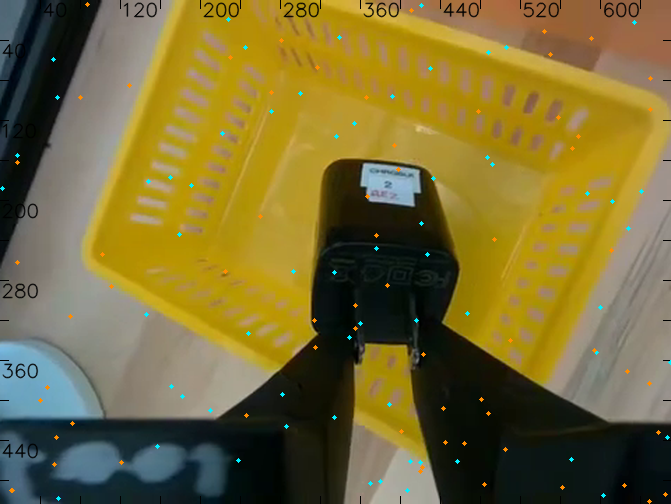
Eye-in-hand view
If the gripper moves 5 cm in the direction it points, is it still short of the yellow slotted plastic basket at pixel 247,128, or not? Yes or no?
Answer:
Yes
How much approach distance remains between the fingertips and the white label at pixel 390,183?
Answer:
1.3 cm
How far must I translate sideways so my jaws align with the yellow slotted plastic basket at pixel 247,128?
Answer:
Left 5.2 cm
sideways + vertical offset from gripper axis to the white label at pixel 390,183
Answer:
Right 0.1 cm and up 3.4 cm
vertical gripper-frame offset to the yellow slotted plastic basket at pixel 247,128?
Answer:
Up 4.1 cm
